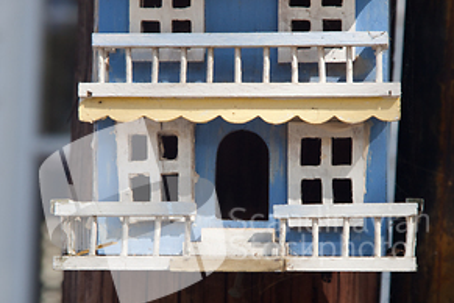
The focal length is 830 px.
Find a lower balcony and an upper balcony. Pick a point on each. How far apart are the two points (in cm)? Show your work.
Lower balcony: at (230, 241), depth ≈ 60.2 cm
Upper balcony: at (241, 75), depth ≈ 59.6 cm
Gap across the image ≈ 11.9 cm
Depth gap = 60.2 - 59.6 = 0.6 cm
Straight-line distance = √(gap across the image² + depth gap²) = √(11.9² + 0.6²) = 11.9 cm
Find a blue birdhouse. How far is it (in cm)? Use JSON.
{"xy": [241, 92], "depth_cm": 58.8}
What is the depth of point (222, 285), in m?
0.695
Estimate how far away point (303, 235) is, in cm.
60.4
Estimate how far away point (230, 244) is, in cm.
60.1
